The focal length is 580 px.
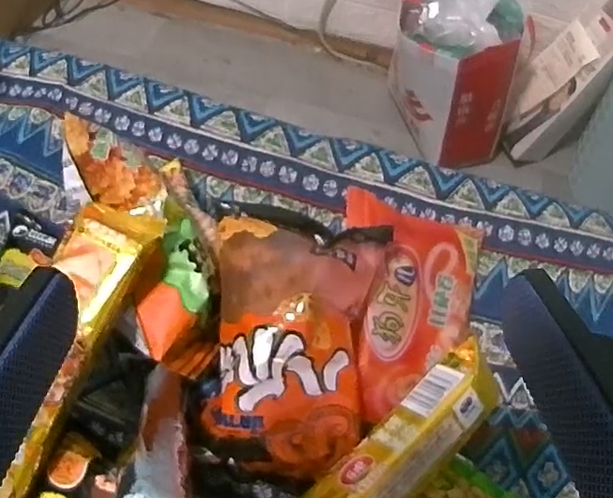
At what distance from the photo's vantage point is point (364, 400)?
32.5cm

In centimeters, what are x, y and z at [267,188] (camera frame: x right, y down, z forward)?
(-2.7, -4.2, 40.1)

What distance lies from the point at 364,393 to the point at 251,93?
72.8 cm

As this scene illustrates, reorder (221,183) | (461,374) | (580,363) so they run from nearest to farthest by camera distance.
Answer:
(580,363), (461,374), (221,183)

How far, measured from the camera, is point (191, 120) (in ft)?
1.338

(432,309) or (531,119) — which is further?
(531,119)

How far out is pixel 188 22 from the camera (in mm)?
1010

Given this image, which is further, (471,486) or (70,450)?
(471,486)

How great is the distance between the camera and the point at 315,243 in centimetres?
31.3

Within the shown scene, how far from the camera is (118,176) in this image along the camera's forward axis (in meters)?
0.295

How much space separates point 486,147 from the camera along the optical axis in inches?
34.50

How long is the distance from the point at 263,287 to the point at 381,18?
0.774 meters

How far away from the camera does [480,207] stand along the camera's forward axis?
406 mm

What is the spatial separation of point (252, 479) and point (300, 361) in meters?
0.074

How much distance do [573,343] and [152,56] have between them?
3.275 feet

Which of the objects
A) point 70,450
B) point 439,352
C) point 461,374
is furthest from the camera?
point 439,352

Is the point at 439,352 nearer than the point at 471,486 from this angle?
No

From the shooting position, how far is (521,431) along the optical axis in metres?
0.352

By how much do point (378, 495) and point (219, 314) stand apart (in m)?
0.128

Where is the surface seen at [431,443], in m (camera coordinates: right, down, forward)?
(0.065, 0.105, 0.290)

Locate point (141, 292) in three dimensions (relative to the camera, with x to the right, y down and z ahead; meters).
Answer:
(-0.082, 0.024, 0.282)

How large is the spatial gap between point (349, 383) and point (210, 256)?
0.103 m

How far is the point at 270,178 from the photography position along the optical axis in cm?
40.2
